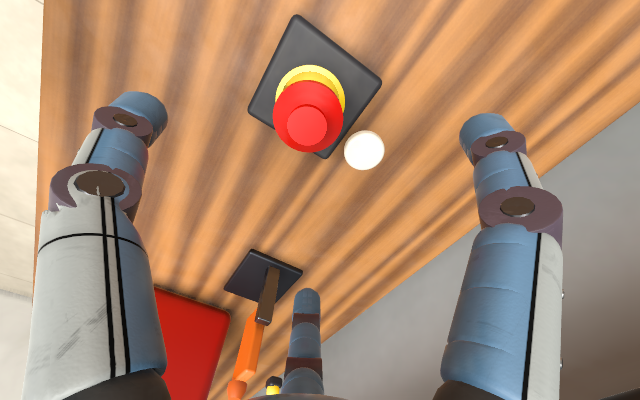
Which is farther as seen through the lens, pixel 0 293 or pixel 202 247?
pixel 0 293

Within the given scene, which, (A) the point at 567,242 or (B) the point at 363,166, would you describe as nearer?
(B) the point at 363,166

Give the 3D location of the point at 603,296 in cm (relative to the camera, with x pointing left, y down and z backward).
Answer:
(-35.6, 12.1, -32.6)

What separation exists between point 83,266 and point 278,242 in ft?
1.34

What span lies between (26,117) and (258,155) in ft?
4.68

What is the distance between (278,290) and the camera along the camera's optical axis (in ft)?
1.67

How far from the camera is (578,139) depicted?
34.4 centimetres

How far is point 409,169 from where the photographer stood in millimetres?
371

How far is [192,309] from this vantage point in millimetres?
519

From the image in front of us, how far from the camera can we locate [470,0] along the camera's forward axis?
262 millimetres

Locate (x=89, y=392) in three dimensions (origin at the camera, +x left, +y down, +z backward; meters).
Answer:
(0.036, 0.030, -0.040)

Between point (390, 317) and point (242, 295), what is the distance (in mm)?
344

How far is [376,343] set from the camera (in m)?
0.61

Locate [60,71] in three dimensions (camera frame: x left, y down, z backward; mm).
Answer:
(301, -149, -301)

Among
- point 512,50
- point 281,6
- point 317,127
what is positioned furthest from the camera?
point 512,50

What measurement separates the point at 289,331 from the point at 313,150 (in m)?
0.51

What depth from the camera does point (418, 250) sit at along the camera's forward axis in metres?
0.46

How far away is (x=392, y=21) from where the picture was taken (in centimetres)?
27.2

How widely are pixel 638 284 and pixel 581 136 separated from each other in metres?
0.19

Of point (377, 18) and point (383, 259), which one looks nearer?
point (377, 18)

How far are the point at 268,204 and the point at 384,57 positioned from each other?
0.26 metres

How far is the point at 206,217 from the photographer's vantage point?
423 millimetres

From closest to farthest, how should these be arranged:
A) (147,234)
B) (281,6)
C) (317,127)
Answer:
(317,127) → (281,6) → (147,234)
